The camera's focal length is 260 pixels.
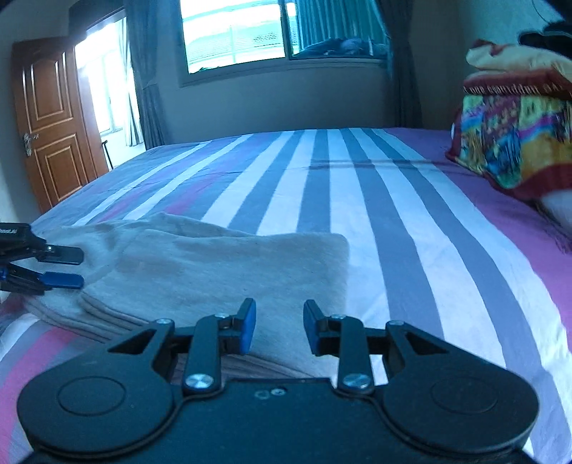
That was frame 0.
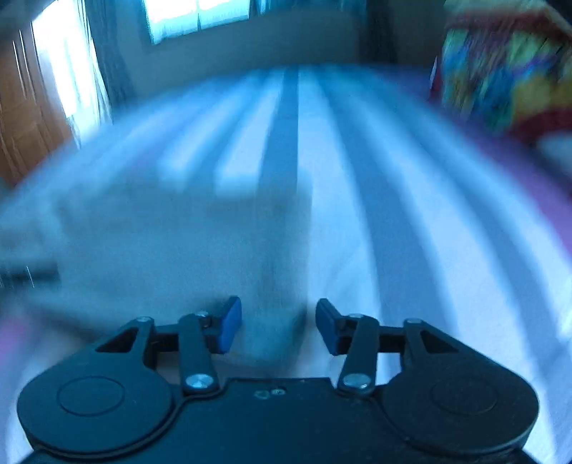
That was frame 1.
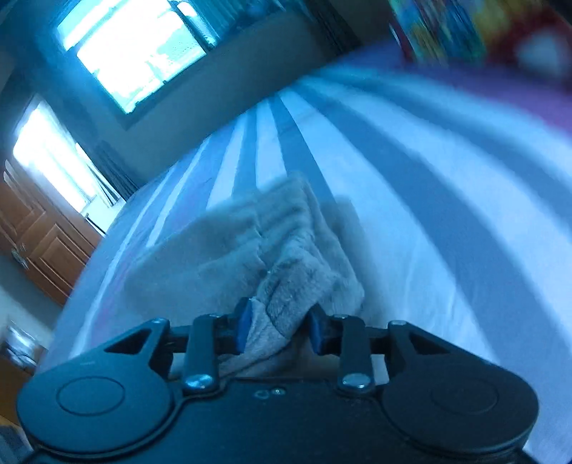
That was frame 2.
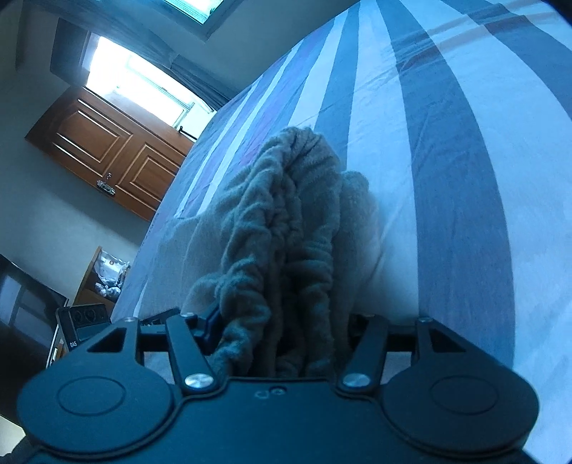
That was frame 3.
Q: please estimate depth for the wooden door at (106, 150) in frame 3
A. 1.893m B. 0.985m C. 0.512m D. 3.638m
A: A
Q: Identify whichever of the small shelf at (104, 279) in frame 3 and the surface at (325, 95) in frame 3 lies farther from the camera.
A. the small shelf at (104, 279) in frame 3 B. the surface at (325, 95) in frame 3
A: A
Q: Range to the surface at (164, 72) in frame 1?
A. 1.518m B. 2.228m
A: A
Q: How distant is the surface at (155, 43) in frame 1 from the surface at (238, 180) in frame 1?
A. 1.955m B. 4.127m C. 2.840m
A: A
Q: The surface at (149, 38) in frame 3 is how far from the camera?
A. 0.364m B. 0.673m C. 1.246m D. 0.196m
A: C
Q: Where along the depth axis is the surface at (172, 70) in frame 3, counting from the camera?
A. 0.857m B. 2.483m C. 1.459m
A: C
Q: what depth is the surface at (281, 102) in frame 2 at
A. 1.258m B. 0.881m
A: B
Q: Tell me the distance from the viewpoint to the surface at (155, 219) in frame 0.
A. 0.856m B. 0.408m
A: B
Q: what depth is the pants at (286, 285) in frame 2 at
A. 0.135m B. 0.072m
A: A
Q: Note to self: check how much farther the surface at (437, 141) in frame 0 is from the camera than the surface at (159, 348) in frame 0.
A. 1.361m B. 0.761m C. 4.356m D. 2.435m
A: B
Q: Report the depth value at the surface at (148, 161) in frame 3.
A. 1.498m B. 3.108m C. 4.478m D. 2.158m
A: D
